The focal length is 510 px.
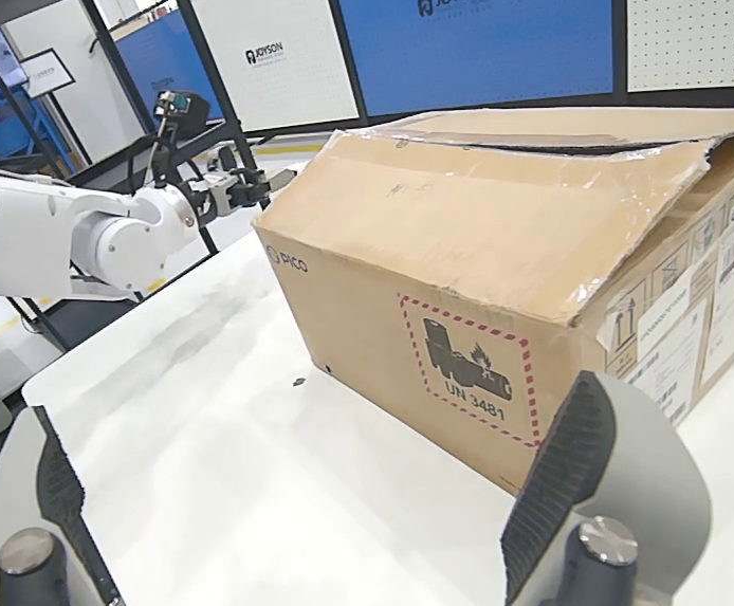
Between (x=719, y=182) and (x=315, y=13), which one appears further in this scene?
(x=315, y=13)

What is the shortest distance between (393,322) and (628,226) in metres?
0.15

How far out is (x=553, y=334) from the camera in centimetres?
23.4

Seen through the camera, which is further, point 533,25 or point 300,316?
point 533,25

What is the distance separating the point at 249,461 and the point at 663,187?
36.3 centimetres

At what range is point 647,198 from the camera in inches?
9.91

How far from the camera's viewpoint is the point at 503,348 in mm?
266

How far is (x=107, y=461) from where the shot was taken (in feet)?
1.57

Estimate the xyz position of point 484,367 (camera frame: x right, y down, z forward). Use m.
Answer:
(0.062, 0.041, 0.289)

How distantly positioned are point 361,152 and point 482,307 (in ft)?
0.69

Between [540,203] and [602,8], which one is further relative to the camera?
[602,8]

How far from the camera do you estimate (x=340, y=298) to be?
389 mm

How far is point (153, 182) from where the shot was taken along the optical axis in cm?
59.4

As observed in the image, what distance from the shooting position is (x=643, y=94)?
89.81 inches

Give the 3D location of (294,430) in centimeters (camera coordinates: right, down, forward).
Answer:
(-7.2, 12.5, 45.1)

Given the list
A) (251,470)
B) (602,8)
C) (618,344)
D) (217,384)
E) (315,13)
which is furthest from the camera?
(315,13)

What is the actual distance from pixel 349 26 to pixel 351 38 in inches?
2.43

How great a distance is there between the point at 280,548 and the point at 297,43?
10.687 feet

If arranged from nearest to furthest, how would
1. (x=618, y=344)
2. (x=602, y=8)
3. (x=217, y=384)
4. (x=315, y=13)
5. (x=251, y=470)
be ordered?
(x=618, y=344) < (x=251, y=470) < (x=217, y=384) < (x=602, y=8) < (x=315, y=13)

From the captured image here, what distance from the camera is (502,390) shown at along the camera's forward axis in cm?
28.9

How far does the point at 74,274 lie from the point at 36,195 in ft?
0.30

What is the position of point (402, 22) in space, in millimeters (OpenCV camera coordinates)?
(150, -1372, 2714)

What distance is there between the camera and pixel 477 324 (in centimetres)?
27.1
